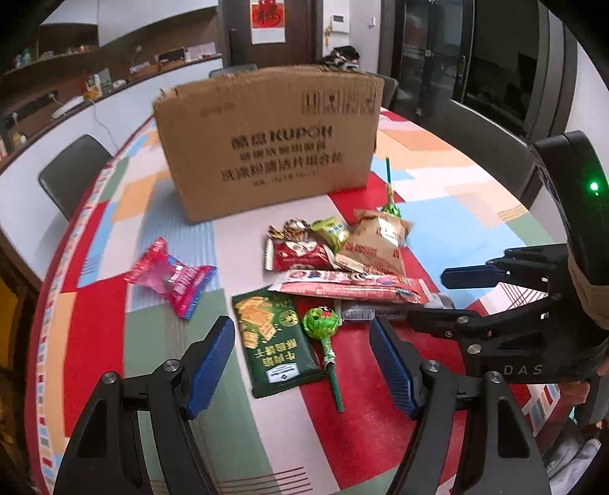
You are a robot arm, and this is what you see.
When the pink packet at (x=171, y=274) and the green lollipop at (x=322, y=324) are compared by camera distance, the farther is the pink packet.
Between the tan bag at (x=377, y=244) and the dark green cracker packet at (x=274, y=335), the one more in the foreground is the dark green cracker packet.
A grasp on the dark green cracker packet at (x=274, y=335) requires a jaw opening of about 5 cm.
